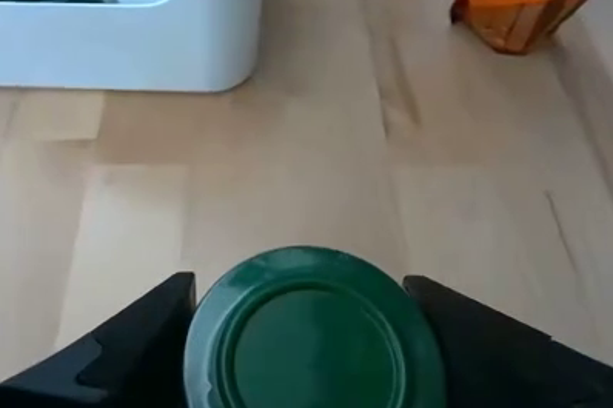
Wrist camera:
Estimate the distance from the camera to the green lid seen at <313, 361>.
Around 3.2 in.
